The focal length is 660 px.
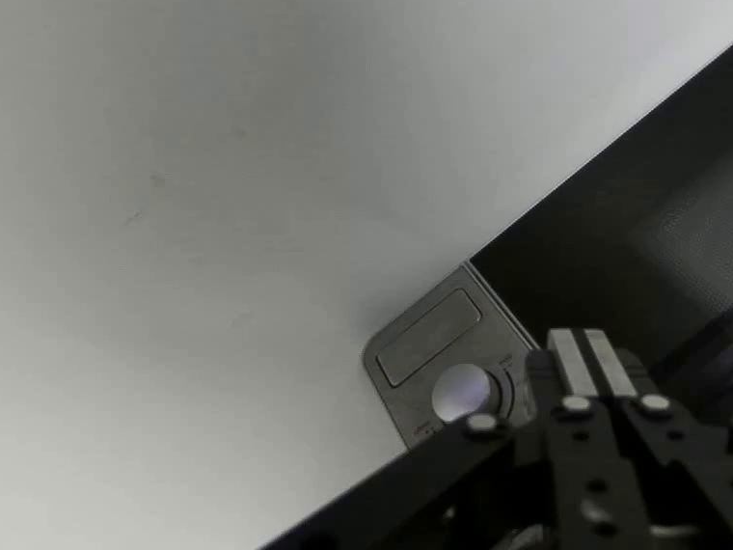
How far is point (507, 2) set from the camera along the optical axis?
287mm

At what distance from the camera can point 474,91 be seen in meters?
0.308

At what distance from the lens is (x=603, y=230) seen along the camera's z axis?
1.047 ft

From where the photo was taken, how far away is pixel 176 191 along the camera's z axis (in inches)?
11.34

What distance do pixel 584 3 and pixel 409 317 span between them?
0.585 feet

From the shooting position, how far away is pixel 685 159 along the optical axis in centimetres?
31.4

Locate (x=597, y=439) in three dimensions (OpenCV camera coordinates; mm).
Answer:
(39, 28, 107)

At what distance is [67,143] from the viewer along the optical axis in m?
0.263

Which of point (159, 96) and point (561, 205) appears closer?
point (159, 96)

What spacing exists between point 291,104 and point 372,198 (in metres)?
0.063

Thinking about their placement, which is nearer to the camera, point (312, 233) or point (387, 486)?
point (387, 486)

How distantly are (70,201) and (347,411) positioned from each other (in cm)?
20.5

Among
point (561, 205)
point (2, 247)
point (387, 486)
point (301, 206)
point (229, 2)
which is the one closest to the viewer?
point (387, 486)

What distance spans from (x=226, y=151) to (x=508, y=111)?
0.445 feet

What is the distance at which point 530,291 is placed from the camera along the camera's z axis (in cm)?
32.3

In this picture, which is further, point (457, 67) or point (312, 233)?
point (312, 233)

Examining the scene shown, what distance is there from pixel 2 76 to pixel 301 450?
26.1 cm

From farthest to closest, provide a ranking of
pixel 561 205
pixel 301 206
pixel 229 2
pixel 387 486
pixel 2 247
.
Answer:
pixel 561 205 > pixel 301 206 > pixel 2 247 > pixel 229 2 > pixel 387 486

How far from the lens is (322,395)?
15.54 inches

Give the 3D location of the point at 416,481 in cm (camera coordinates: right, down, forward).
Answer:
(0.8, 3.3, 10.4)

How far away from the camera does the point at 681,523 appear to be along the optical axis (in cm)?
10.0

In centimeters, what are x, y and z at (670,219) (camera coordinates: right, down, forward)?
(14.5, -2.7, 30.1)

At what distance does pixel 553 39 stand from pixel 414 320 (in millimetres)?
157
